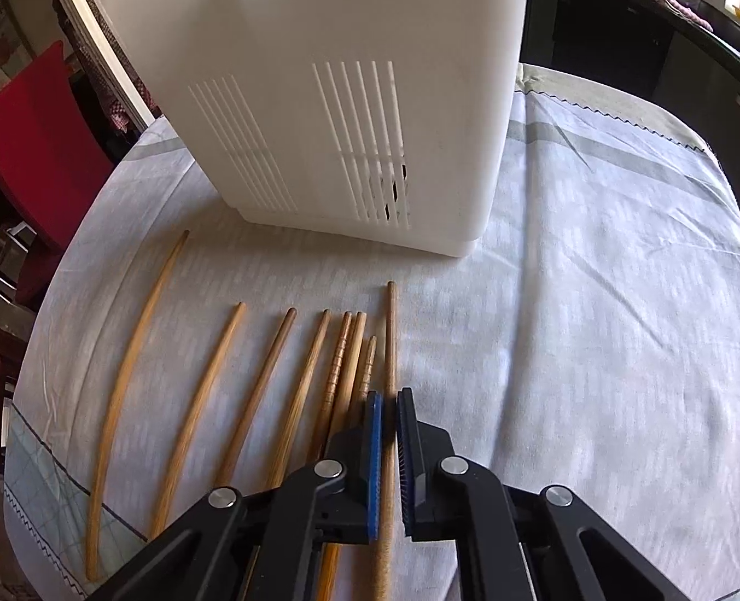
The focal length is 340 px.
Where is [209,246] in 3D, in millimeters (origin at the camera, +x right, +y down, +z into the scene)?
(-95, -33, 182)

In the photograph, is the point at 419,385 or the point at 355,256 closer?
the point at 419,385

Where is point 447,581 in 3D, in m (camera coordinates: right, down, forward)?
(0.028, 0.106, 0.092)

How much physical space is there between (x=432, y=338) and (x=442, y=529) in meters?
0.082

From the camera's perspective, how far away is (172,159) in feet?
0.793

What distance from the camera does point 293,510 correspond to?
63mm

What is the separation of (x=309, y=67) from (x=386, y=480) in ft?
0.459

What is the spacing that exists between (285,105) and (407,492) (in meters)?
0.118

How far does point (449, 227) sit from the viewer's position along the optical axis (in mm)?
130

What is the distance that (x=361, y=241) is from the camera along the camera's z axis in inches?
6.42

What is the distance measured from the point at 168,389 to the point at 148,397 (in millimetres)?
16

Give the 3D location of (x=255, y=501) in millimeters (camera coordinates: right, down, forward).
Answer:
(-29, 49, 70)

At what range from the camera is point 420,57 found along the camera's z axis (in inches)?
2.63

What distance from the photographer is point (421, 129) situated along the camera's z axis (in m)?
0.090

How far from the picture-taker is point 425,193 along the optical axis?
11.6cm

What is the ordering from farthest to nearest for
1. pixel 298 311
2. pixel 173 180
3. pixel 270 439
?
pixel 173 180
pixel 298 311
pixel 270 439

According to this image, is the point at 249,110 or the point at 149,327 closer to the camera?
the point at 249,110

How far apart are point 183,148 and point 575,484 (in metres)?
0.356

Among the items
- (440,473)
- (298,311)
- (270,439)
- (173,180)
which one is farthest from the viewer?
(173,180)

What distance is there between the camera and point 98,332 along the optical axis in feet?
0.565

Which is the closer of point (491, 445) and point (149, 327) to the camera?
point (491, 445)

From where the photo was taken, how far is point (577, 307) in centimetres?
13.1
